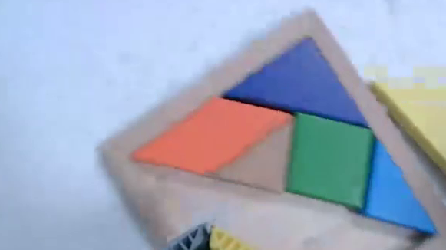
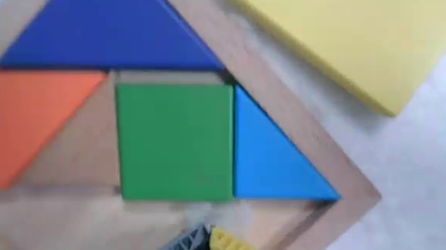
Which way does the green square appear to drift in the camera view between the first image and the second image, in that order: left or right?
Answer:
left
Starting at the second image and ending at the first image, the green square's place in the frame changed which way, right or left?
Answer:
right
